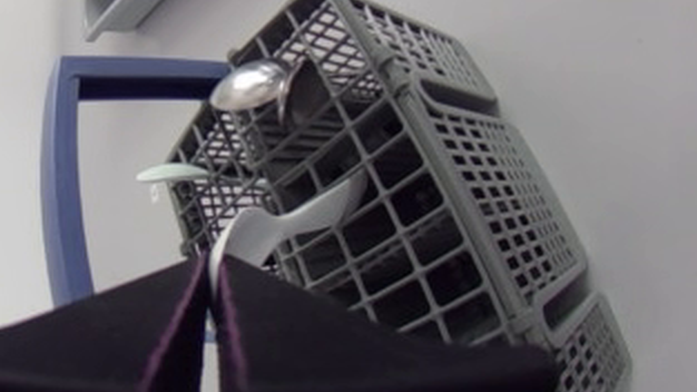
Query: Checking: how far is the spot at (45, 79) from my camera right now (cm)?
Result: 71cm
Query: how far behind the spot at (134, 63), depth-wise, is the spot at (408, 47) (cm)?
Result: 3cm
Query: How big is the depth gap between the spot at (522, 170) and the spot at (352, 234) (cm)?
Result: 4cm
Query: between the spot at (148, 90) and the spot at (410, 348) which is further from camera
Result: the spot at (148, 90)
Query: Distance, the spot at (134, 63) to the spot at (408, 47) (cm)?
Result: 12cm
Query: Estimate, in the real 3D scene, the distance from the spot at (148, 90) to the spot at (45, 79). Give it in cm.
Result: 68cm
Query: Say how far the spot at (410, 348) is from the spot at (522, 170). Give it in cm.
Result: 19cm
